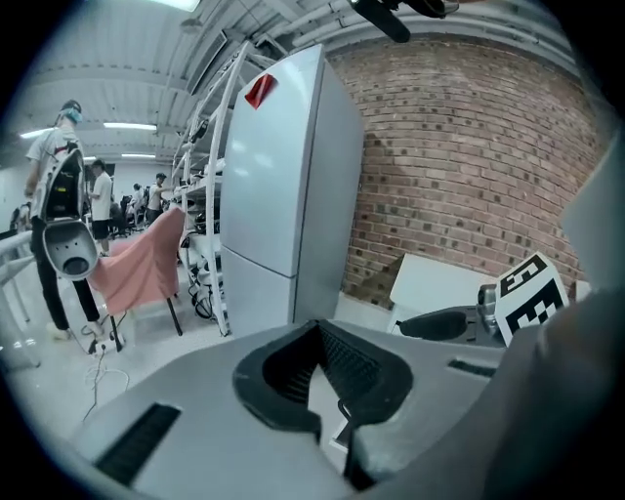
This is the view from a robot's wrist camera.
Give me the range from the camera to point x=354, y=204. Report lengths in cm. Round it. 80 cm
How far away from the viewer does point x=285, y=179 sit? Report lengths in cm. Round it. 40 cm
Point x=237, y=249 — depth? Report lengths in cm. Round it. 59 cm
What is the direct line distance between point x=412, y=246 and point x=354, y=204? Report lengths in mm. 412 mm
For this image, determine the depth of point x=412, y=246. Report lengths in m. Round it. 0.74 m
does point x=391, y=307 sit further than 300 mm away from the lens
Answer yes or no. yes
